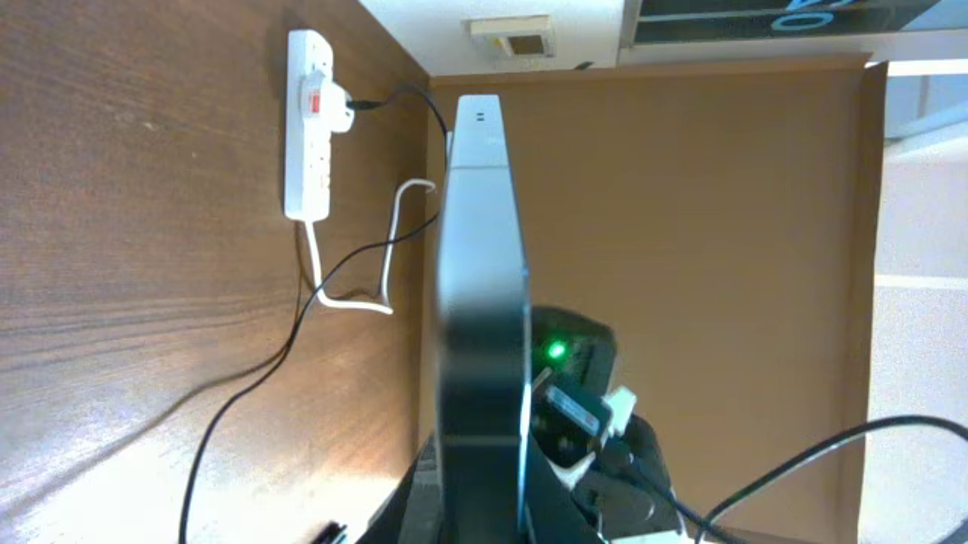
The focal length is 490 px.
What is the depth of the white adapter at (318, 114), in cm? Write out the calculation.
Real span: about 20.5 cm
Opposite edges: (316, 220), (321, 37)
Span in pixels = sqrt((321 - 316)^2 + (220 - 37)^2) = 183 px
Depth = focal length * real span / span in pixels = 490 * 20.5 / 183 = 54.9 cm
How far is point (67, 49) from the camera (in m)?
0.312
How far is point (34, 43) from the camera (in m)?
0.294
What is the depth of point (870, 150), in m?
0.788
